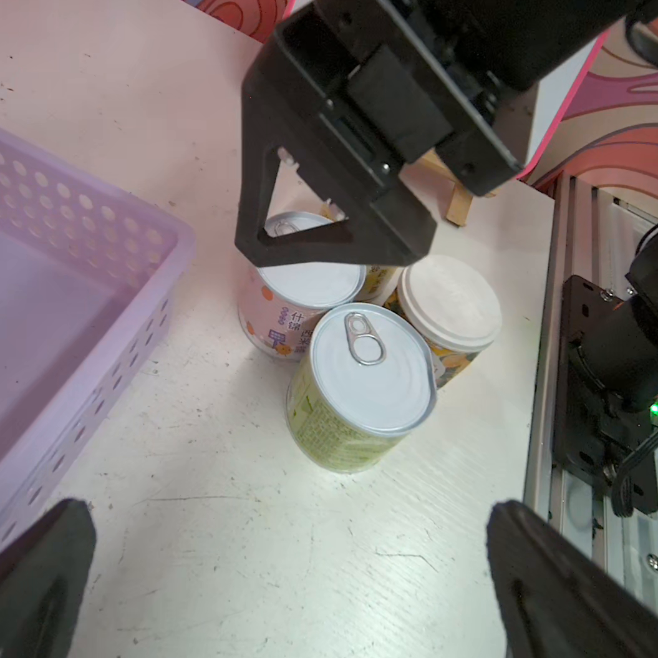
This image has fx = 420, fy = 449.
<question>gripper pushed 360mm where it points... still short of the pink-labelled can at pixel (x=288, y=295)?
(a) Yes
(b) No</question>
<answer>b</answer>
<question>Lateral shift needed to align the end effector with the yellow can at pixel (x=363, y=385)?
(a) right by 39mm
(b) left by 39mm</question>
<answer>a</answer>
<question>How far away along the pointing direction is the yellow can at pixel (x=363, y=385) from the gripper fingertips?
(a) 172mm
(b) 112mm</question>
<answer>b</answer>
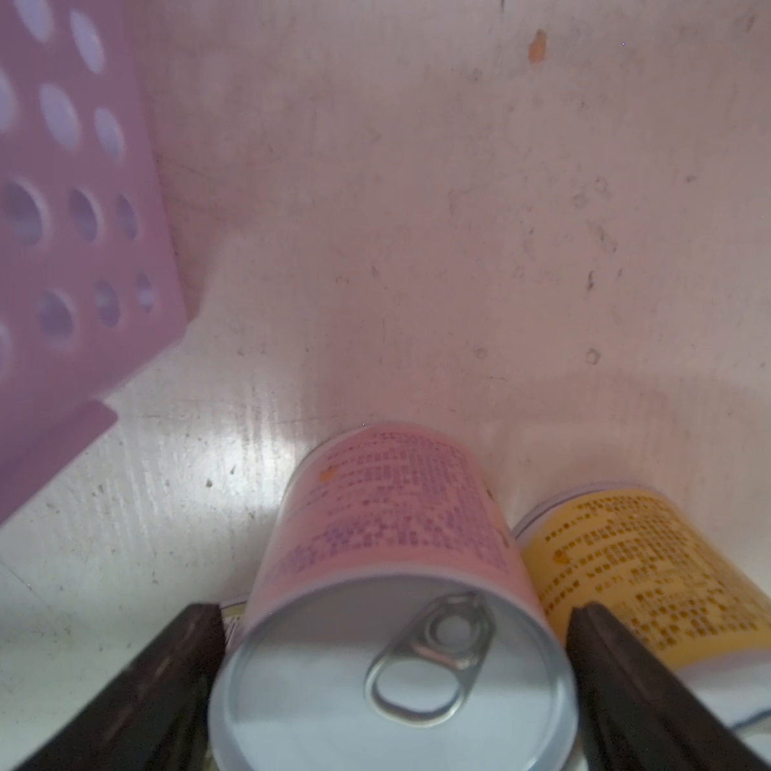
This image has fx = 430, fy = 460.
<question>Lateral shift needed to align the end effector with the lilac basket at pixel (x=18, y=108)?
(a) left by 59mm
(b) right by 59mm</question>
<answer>a</answer>
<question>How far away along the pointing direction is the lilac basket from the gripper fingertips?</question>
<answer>12mm.</answer>
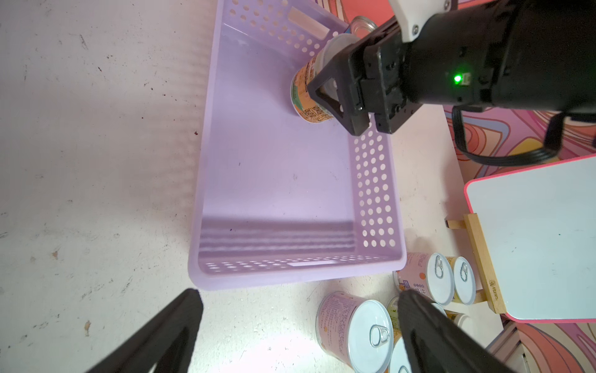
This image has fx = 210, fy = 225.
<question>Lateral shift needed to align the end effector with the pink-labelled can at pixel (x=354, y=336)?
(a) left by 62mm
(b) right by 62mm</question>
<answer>b</answer>
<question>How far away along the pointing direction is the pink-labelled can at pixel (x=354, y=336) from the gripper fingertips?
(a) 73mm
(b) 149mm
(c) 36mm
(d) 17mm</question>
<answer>a</answer>
